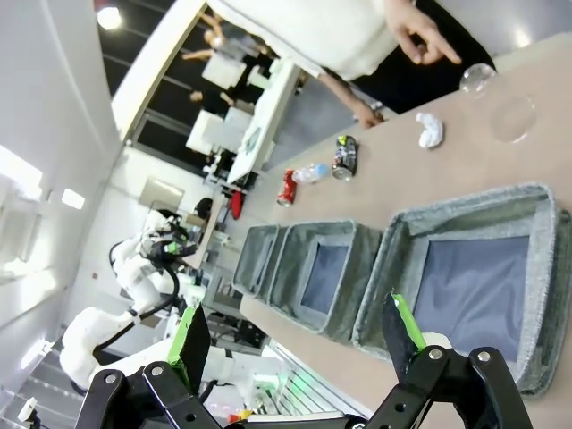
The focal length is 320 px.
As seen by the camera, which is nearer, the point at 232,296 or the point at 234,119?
the point at 232,296

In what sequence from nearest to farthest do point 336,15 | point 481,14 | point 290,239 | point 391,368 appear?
point 391,368, point 336,15, point 290,239, point 481,14

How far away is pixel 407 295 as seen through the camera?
19.17 inches

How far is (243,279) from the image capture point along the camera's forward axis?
3.697 feet

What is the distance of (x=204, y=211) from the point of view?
2704 millimetres

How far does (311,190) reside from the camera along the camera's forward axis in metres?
1.006

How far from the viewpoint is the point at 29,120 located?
2020 millimetres

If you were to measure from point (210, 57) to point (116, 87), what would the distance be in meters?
1.884

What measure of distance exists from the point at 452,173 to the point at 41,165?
3.471 m

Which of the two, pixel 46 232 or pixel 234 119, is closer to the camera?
pixel 46 232

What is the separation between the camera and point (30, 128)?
82.67 inches

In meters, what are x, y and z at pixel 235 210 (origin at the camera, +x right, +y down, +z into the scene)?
(-0.795, -0.201, 5.344)

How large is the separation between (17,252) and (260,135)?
2.743m

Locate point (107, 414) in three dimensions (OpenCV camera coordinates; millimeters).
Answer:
(-49, 53, 70)

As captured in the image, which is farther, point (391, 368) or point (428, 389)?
point (391, 368)

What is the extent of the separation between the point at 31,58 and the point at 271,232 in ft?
7.303

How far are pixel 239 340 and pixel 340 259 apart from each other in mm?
2131

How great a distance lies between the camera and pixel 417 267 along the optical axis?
0.489 meters

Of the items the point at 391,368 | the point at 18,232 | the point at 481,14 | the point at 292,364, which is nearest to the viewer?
the point at 391,368

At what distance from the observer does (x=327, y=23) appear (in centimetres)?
65.4

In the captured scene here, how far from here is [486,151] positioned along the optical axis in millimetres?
439

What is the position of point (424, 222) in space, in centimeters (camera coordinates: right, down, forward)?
(21.1, 0.0, 46.0)

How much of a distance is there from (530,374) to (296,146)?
3.918 m
